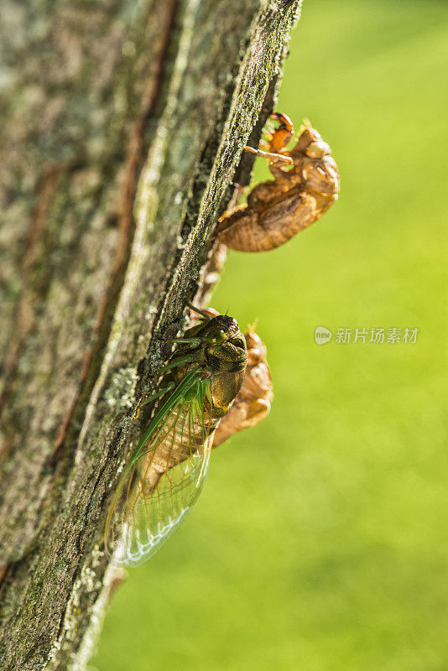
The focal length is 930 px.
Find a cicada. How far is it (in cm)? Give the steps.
Pixel: (175, 439)
Edge pixels: (122, 564), (228, 318)
Apparent size = √((228 - 122)² + (564 - 318)²) = 268 px
Real size ≈ 4.6 cm
Depth = focal length × real size / apparent size = 930 × 4.6 / 268 = 16.0 cm
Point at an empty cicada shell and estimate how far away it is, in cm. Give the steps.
Pixel: (284, 191)
Edge pixels: (241, 250), (321, 139)
Apparent size = √((321 - 241)² + (250 - 139)²) = 137 px
Real size ≈ 2.8 cm
Depth = focal length × real size / apparent size = 930 × 2.8 / 137 = 19.0 cm
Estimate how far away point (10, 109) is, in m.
0.097
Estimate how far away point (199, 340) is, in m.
0.158
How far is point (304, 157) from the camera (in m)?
0.195
